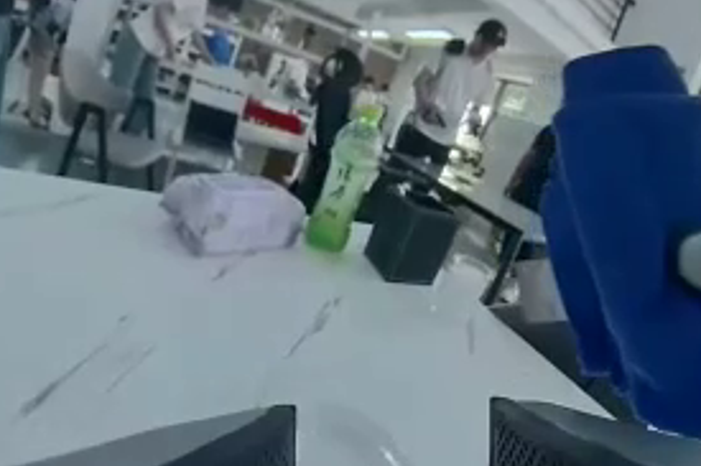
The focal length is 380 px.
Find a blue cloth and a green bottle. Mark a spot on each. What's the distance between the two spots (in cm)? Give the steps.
Blue cloth: at (641, 169), depth ≈ 12.0 cm
Green bottle: at (358, 146), depth ≈ 50.3 cm
Offset across the image ≈ 14.6 cm
Depth offset = 50.3 − 12.0 = 38.3 cm
Straight-line distance = √(offset across the image² + depth offset²) = √(14.6² + 38.3²) = 41.0 cm
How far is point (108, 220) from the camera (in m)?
0.394
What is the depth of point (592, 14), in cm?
416.6
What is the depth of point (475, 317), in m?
0.535
